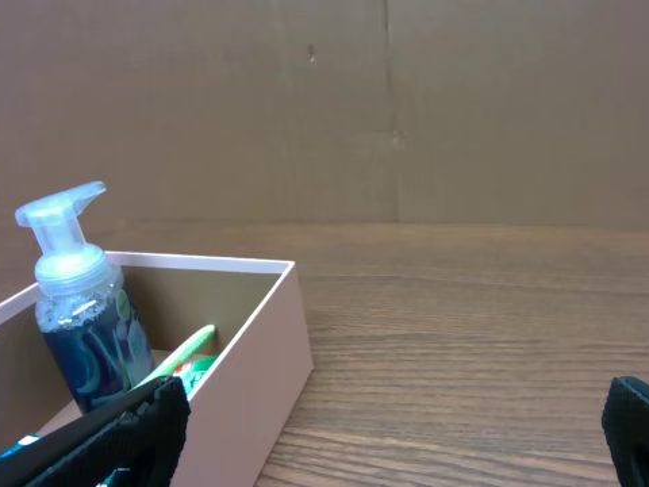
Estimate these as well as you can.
left/right distance from the fingertips to the bottle near (88, 322)
(in cm) Number only. Positive means right.
-20.4
Give the depth of the bottle near (88, 322) relative to the camera. (in cm) Number only.
29.4
